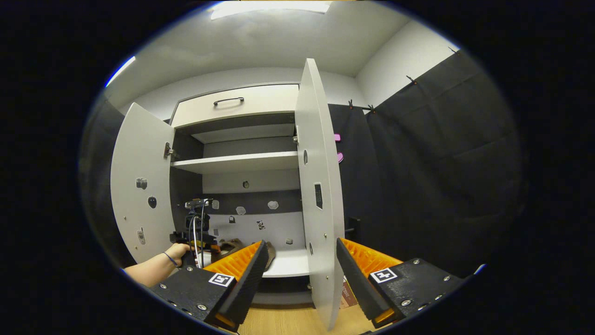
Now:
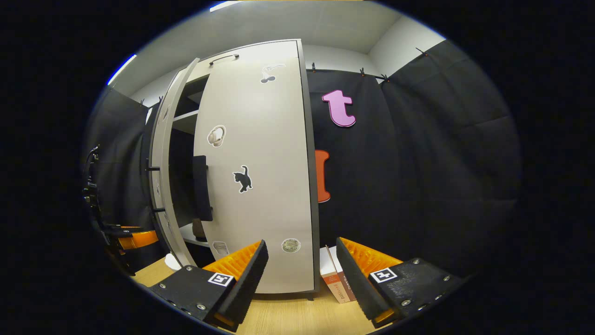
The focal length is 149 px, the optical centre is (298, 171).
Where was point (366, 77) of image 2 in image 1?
[354, 109]
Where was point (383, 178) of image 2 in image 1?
[367, 207]
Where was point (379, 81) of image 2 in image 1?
[365, 112]
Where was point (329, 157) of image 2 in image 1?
hidden
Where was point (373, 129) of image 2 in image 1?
[358, 163]
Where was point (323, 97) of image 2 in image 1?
hidden
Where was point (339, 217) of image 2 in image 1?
hidden
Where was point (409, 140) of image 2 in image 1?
[391, 171]
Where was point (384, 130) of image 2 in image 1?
[368, 163]
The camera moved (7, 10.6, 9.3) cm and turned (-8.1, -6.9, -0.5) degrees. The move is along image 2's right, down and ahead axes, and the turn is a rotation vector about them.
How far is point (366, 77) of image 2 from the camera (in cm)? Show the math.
In image 1: (354, 109)
Lens distortion: too large to triangulate
Estimated depth ≈ 89.7 cm
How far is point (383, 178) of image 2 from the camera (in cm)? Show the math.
In image 1: (367, 207)
Lens distortion: too large to triangulate
Estimated depth ≈ 77.4 cm
